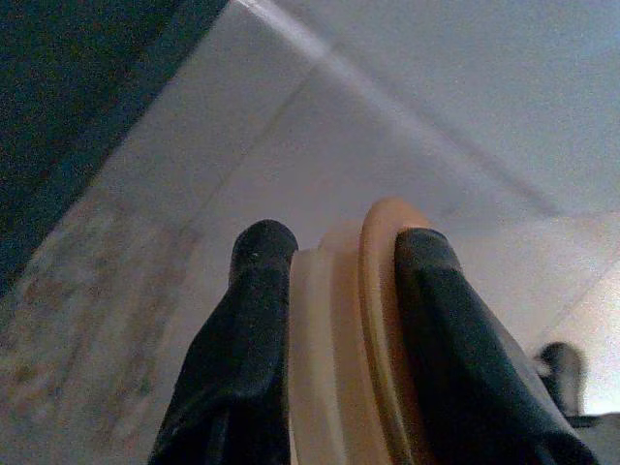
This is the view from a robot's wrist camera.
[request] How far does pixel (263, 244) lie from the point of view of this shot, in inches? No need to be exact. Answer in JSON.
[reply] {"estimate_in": 4}
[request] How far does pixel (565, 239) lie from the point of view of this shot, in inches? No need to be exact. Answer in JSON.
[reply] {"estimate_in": 25}
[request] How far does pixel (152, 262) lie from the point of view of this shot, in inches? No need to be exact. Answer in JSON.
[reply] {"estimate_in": 28}
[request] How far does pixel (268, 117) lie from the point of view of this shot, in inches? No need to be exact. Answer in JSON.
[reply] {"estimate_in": 28}
